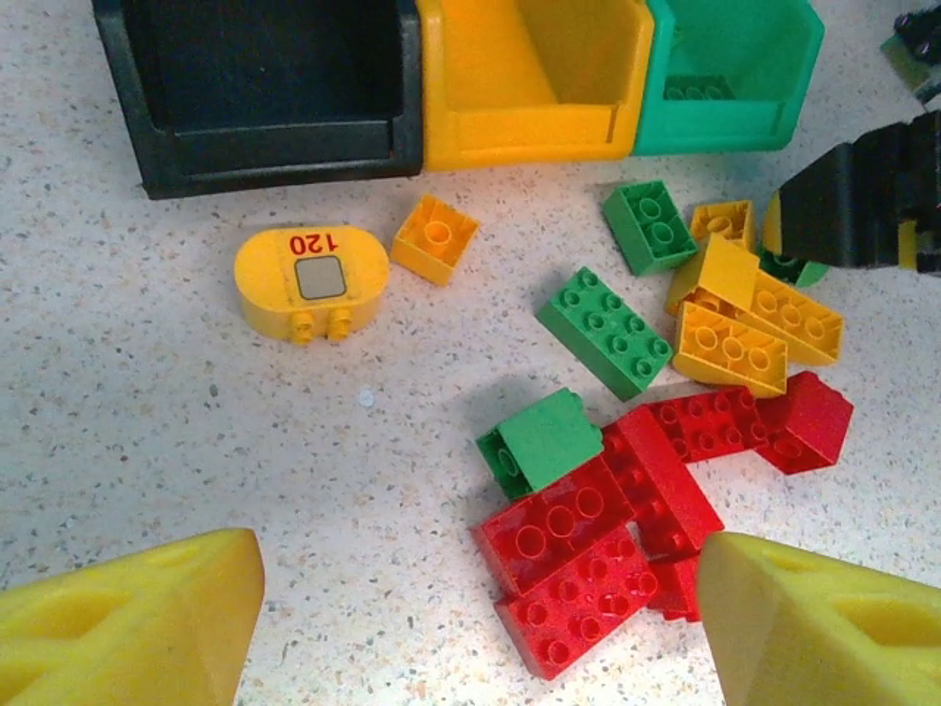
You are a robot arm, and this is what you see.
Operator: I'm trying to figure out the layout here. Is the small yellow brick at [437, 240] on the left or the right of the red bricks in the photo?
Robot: left
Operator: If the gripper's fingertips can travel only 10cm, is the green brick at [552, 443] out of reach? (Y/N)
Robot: Y
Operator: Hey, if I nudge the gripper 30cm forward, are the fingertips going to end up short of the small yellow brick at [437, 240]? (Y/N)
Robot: N
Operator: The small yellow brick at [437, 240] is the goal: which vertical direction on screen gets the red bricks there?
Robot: up
